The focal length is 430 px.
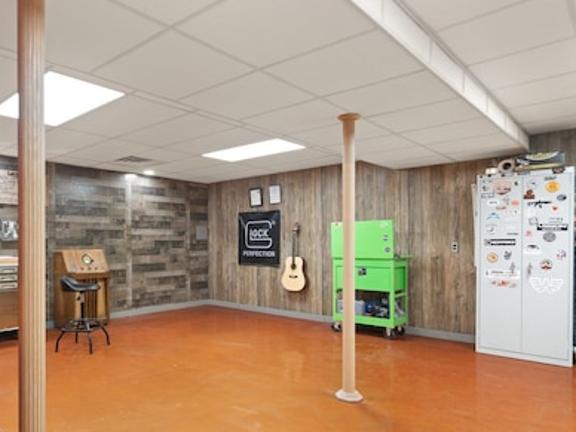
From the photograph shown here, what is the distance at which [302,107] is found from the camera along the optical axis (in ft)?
12.3

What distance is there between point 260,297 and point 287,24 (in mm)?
6078

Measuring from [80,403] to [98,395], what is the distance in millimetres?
190

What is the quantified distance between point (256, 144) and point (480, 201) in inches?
106

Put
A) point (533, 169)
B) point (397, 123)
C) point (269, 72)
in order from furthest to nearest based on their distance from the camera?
point (533, 169)
point (397, 123)
point (269, 72)

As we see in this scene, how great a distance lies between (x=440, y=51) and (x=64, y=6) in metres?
2.30

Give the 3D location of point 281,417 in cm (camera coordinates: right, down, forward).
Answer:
(-6, 151, 313)

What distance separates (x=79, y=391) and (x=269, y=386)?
5.49ft

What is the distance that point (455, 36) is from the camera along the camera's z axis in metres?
2.93

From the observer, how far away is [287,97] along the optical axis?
3.47 m

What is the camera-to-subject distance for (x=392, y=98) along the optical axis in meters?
3.53

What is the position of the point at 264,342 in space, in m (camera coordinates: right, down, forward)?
(-0.32, 1.66, 5.52)

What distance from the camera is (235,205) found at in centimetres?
831

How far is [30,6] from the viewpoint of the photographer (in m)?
1.68

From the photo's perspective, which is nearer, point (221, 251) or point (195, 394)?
point (195, 394)

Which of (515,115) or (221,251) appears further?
(221,251)

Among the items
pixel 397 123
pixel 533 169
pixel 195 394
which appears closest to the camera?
pixel 195 394

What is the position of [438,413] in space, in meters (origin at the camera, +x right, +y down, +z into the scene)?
(1.12, 1.52, 3.39)

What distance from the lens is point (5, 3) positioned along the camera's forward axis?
1.93m

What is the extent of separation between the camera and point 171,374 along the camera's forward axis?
4.00 metres

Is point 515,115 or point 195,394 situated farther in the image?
point 515,115

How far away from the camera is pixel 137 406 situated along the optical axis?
317 cm

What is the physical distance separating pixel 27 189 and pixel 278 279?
20.5 ft
